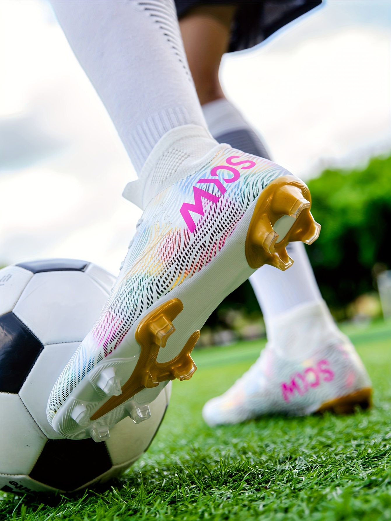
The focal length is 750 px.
(1) Please report the distance between the lens and the second white soccer cleat seen at column 298, row 372. Give it in cm.
Solution: approximately 93.9 cm
(2) Identify the one closer to the camera: point column 166, row 201 or the white knee-high sock seen at column 265, row 278.
Solution: point column 166, row 201
(3) Is it more than 90 cm from the camera to the white soccer cleat seen at column 180, row 279?
Solution: no
(4) Depth reading at point column 139, row 375 in cm?
Solution: approximately 62.4 cm
(5) What distance separates point column 154, row 240 from the camera in cm?
Solution: approximately 64.6 cm
(6) Estimate depth: point column 5, row 415. Give it in cm.
Solution: approximately 67.8 cm
(7) If I drew a straight line from the white knee-high sock seen at column 265, row 278 to the second white soccer cleat seen at column 298, row 372, how long would it be in cm?
Solution: approximately 12.6 cm
